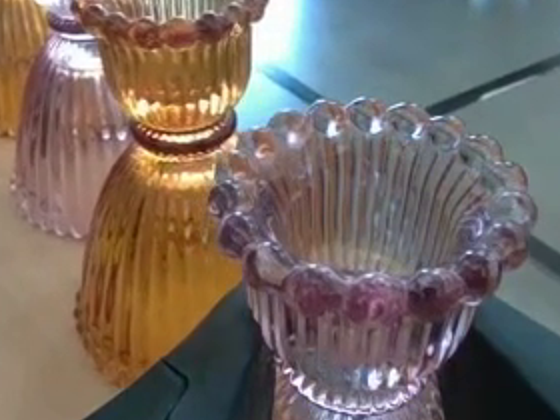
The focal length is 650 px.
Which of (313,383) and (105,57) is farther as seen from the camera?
(105,57)

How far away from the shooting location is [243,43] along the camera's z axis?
0.13m

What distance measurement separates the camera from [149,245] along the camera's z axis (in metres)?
0.15

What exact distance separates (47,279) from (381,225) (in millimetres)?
132

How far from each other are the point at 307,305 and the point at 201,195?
8.4 cm

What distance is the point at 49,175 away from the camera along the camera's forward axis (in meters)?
0.21

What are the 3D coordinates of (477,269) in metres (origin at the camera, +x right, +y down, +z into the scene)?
(0.020, 0.006, 0.067)

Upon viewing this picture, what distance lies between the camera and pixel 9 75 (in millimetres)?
244

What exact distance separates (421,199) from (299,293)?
0.03 m

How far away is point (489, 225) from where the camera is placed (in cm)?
7.1

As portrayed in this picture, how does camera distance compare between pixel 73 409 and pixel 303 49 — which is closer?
pixel 73 409

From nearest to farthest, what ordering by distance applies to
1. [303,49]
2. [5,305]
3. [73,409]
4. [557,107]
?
[73,409] → [5,305] → [557,107] → [303,49]

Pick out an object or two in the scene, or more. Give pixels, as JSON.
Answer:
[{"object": "pink glass holder", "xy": [371, 295]}]

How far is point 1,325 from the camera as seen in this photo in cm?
17.9

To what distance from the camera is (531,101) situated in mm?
2206

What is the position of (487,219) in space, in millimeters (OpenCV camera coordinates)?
(23, 1, 73)

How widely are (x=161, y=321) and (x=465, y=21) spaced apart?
9.200ft

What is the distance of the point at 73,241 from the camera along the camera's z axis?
205 mm
